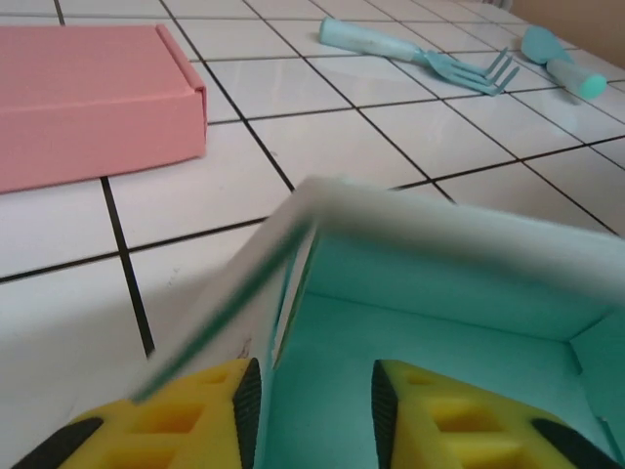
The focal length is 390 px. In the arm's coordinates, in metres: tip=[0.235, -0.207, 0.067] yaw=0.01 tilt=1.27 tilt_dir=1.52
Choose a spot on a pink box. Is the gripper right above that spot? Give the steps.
Pink box: at (101, 102)
Spot straight below the gripper: (281, 454)
Gap right in the picture: about -0.106 m
Gap up in the picture: about 0.137 m
Picture right, in the arm's axes = (cos(yaw), sin(yaw)) = (cos(0.01), sin(0.01)) = (1.000, 0.010)
Picture up, in the arm's axes = (-sin(yaw), cos(yaw)) = (-0.010, 1.000)
Move = gap right * picture right + gap up * picture up = -0.106 * (1.000, 0.010) + 0.137 * (-0.010, 1.000) = (-0.107, 0.136) m
Goal = tip + move = (0.235, -0.207) + (-0.107, 0.136) = (0.128, -0.071) m
Length of the move = sqrt((-0.107)^2 + 0.136^2) = 0.173 m
Lined up (within 0.02 m)? 0.173 >= 0.02, so no
